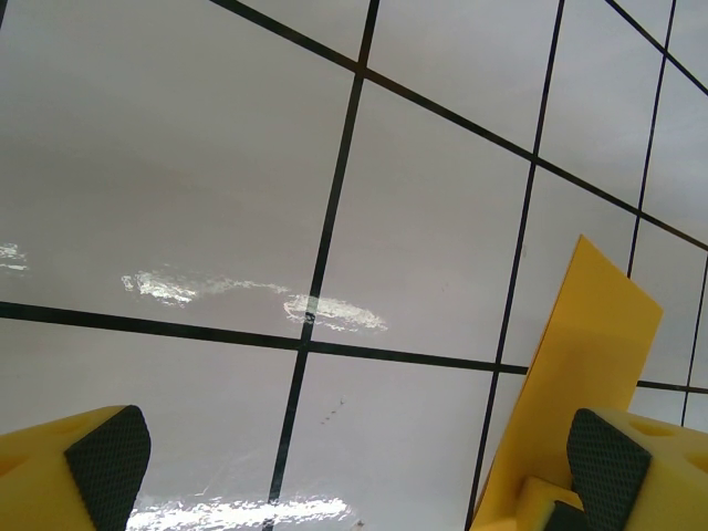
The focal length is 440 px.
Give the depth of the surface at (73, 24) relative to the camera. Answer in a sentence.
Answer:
The distance between the camera and the surface at (73, 24) comes out to 11.3 centimetres.
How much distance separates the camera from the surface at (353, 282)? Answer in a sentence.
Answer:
From the lens, the surface at (353, 282) is about 16.0 centimetres away.
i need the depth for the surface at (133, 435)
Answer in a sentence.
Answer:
Looking through the camera, the surface at (133, 435) is about 9.0 centimetres away.
